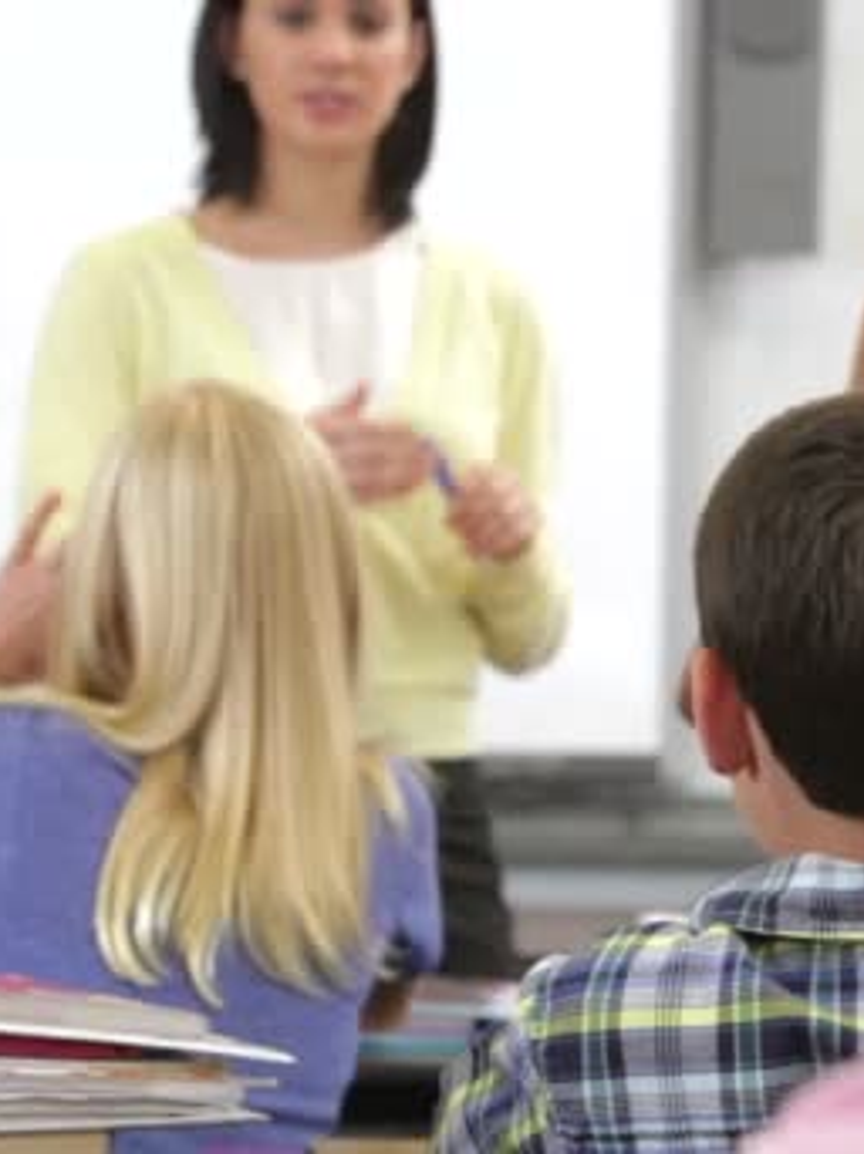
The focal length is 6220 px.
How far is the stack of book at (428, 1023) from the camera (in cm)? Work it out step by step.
Endpoints: (361, 1065), (516, 984)
Actual span: about 10.4 cm
Span in pixels = sqrt((516 - 361)^2 + (1065 - 984)^2) = 175 px
Depth = focal length * actual span / span in pixels = 6220 * 10.4 / 175 = 369.6 cm
